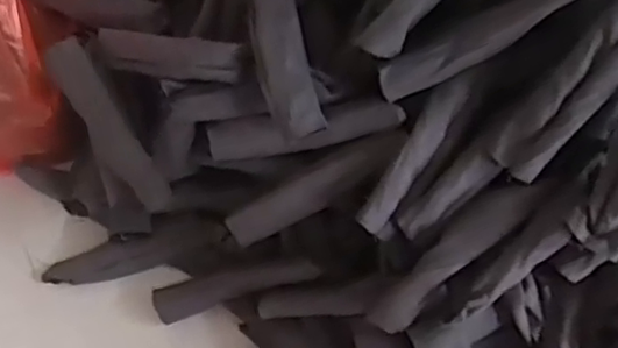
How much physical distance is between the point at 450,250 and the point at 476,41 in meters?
0.139

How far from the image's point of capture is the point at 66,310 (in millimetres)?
620

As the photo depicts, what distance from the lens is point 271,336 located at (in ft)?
1.938

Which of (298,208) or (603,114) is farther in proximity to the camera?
(298,208)

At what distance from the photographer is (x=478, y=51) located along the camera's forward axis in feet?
1.575

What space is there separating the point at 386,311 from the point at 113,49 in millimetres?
282

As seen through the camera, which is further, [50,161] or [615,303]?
[50,161]

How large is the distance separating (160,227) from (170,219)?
1.1 centimetres

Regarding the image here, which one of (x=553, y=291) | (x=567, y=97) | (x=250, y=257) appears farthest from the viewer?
(x=250, y=257)

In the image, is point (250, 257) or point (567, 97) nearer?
point (567, 97)

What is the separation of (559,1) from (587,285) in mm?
186

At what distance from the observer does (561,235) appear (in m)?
0.478

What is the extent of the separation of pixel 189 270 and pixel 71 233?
0.367 ft

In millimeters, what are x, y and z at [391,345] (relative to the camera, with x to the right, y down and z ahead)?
(63, 131, 570)

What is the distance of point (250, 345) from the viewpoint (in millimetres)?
599

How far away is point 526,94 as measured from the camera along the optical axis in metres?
0.473

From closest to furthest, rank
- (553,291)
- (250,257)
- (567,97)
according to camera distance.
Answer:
(567,97) → (553,291) → (250,257)

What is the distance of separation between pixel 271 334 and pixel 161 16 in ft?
0.878

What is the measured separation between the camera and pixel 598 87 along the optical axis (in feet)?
1.494

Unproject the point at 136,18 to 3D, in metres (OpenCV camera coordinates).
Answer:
(-0.136, -0.122, 0.580)

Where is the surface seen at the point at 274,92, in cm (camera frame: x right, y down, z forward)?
(-2.5, -5.6, 51.2)

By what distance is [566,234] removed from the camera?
476 mm

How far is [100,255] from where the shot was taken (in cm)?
62.6
